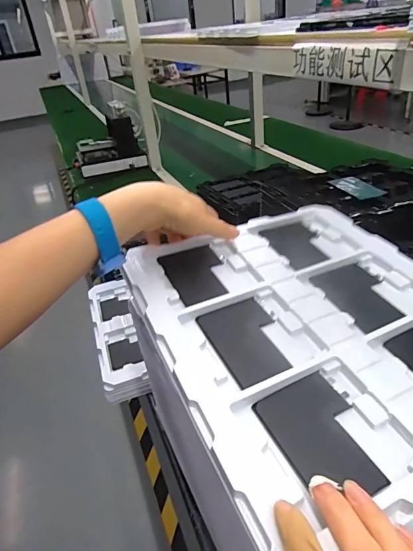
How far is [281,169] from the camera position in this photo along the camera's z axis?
105.0 cm

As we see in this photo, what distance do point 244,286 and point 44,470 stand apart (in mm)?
780

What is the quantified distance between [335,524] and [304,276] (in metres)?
0.233

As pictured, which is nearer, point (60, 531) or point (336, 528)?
point (336, 528)

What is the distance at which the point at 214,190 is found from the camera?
3.187ft

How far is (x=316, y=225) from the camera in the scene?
1.578 feet

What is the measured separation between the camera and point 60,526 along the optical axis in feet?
2.923

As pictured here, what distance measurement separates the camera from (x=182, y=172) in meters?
1.563

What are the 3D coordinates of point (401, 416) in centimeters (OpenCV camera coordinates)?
(13.5, 9.8, 27.0)

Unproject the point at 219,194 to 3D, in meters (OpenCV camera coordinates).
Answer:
(0.031, -0.196, 0.944)

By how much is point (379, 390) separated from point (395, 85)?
33.1 cm

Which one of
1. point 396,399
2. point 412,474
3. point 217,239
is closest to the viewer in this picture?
point 412,474

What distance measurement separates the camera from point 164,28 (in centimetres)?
154.8

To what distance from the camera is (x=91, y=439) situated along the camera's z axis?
952 millimetres

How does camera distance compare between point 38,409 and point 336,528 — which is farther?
point 38,409

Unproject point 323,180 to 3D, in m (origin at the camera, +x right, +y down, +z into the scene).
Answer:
(0.221, -0.180, 0.733)

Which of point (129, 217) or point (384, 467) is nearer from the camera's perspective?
point (384, 467)

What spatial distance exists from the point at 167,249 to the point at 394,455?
0.943ft

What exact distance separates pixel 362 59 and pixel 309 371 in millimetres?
369

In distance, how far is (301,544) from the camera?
20.4 centimetres

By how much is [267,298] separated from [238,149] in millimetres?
1532

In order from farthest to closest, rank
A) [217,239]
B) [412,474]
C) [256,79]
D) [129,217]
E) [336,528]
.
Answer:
[256,79]
[217,239]
[129,217]
[412,474]
[336,528]

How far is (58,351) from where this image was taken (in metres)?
0.851
